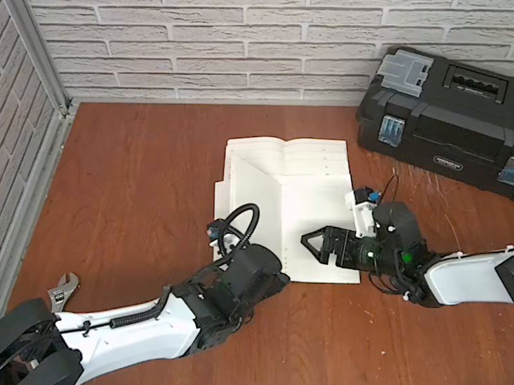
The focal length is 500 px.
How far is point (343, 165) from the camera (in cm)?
110.5
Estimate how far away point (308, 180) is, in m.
1.069
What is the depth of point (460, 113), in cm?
98.0
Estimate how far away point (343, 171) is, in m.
1.085
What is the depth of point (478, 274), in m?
0.603
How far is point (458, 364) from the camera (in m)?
0.848
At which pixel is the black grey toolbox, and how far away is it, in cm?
(503, 137), 94.6 cm
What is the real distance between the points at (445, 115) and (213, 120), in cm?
53.6
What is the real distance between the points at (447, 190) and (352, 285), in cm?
31.6
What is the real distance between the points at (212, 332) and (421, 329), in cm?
43.6
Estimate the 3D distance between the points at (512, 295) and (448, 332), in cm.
39.5
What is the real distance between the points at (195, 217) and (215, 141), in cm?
21.3
